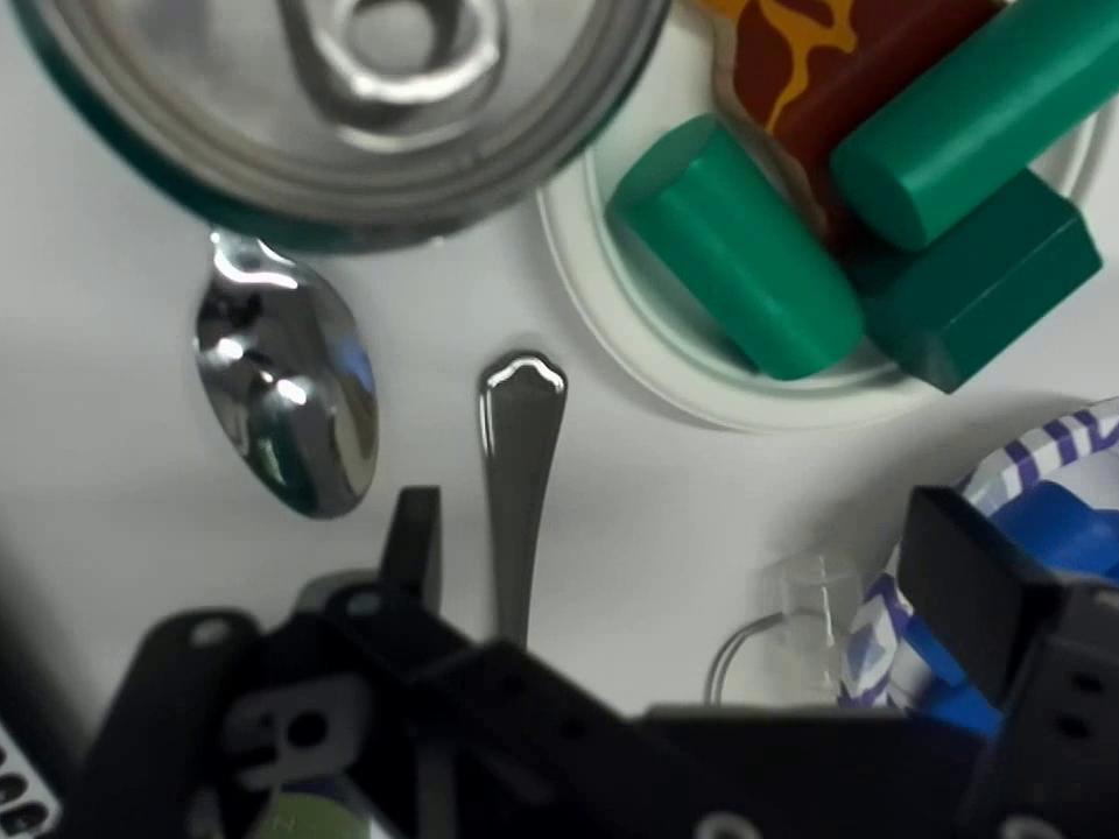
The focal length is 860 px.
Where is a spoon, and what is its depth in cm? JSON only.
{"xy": [288, 396], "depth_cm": 19.4}
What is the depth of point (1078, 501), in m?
0.25
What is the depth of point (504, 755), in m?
0.08
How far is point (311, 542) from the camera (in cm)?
22.7
